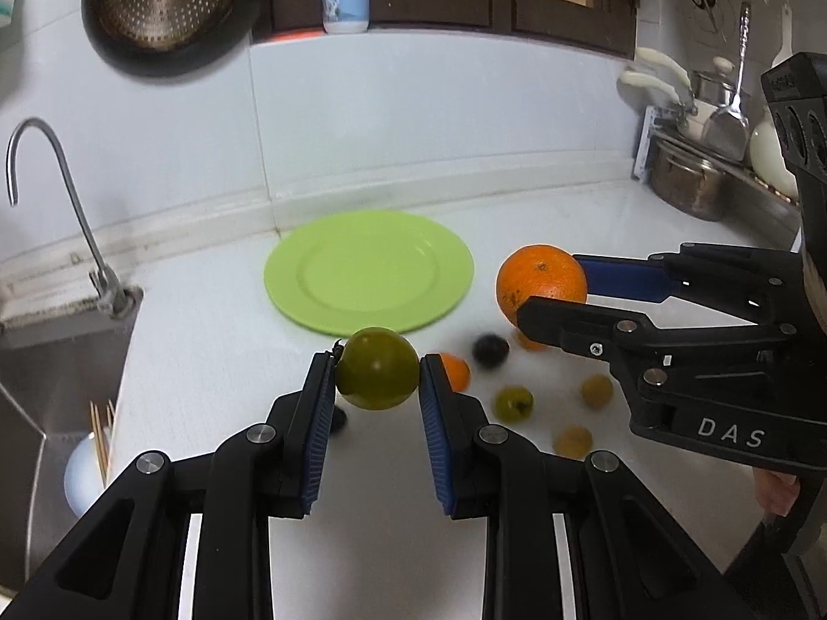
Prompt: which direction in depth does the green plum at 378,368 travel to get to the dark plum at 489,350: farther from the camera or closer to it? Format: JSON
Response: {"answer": "farther"}

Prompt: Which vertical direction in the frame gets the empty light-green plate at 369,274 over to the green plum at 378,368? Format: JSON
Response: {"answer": "down"}

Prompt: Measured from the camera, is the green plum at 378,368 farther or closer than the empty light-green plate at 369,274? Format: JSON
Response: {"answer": "closer"}

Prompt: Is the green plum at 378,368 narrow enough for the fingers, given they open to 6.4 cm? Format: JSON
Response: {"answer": true}

